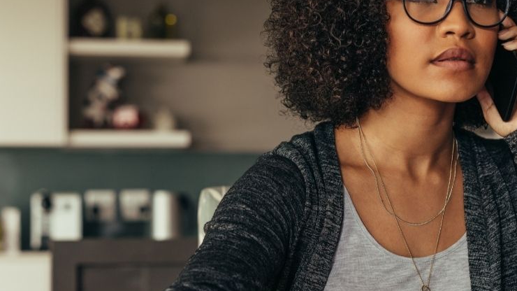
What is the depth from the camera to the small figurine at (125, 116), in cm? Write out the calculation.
Opposite edges: (110, 116), (141, 116)
True size across the line of sight ≈ 15.3 cm
Size in the image = 141 − 110 = 31 px
Focal length ≈ 810 px
Depth = focal length × true size ÷ size in the image = 810 × 15.3 ÷ 31 = 399.8 cm
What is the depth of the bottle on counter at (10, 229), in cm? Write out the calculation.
Opposite edges: (10, 206), (10, 253)
True size across the line of sight ≈ 23.2 cm
Size in the image = 253 − 206 = 47 px
Depth = focal length × true size ÷ size in the image = 810 × 23.2 ÷ 47 = 399.8 cm
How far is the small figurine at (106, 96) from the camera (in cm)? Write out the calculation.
Opposite edges: (117, 65), (91, 127)
True size across the line of sight ≈ 34.2 cm
Size in the image = √((117 − 91)² + (127 − 65)²) = 67 px
Depth = focal length × true size ÷ size in the image = 810 × 34.2 ÷ 67 = 413.5 cm
